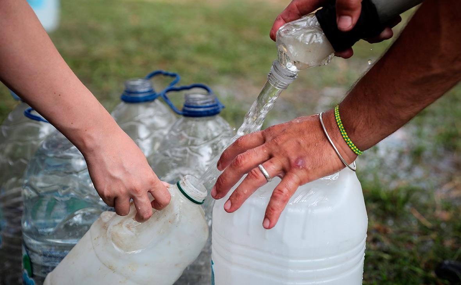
So how long's the silver bangle bracelet located at column 334, row 147, in cm? Number only.
Answer:
8
At what distance from the camera does the silver bangle bracelet located at column 334, row 147 appear, in cm? Number only.
Answer:
76
Quick one: depth of the clear plastic bottle located at column 194, row 158, in cm? Number only.
Answer:
99
Say the depth of the white plastic jug located at column 294, row 236. I need it in cm. Number only.
Answer:
78
